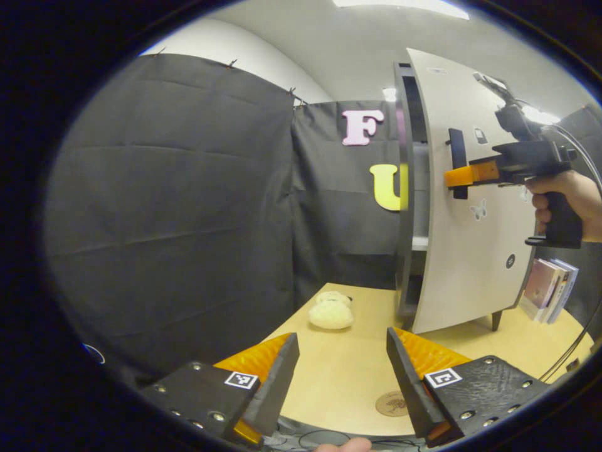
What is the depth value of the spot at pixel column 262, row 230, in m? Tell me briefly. 1.078 m.
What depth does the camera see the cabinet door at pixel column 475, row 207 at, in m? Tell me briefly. Estimated at 0.290 m.
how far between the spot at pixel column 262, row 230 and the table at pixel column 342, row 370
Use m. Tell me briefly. I'd say 0.846 m.
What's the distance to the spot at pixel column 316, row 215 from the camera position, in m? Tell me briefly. 1.216 m.
